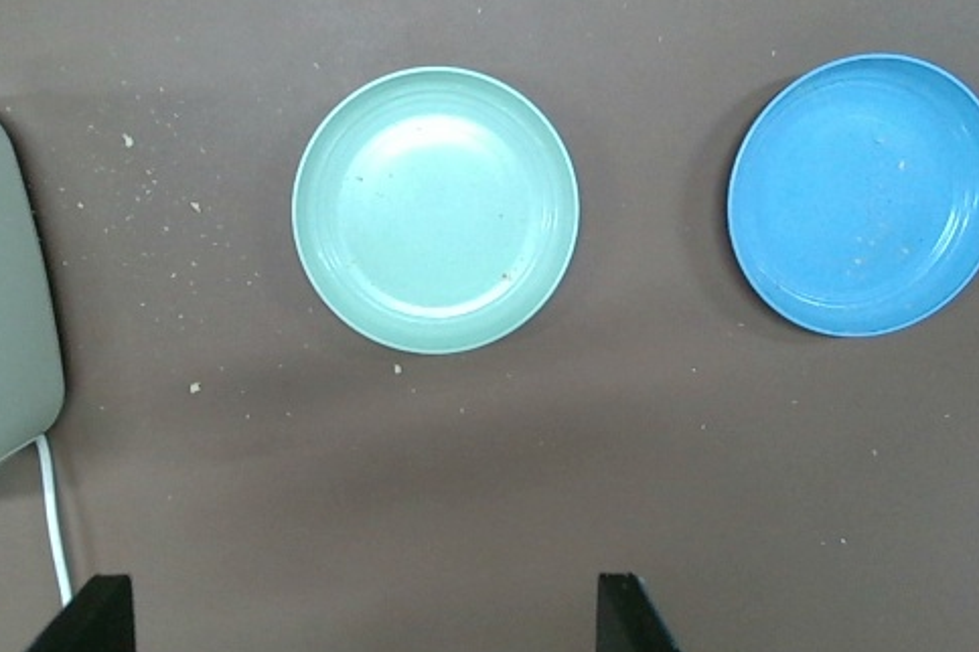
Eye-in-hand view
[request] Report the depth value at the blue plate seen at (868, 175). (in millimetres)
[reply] 556 mm.
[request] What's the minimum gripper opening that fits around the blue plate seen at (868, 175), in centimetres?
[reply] 19.7 cm.
